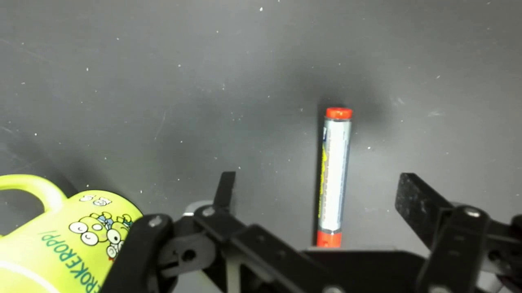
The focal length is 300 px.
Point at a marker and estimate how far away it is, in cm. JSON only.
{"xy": [335, 175], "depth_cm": 21.2}
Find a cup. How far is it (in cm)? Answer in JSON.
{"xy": [78, 244], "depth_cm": 18.5}
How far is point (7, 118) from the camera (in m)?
0.237
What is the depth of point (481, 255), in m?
0.086
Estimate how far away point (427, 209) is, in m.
0.131
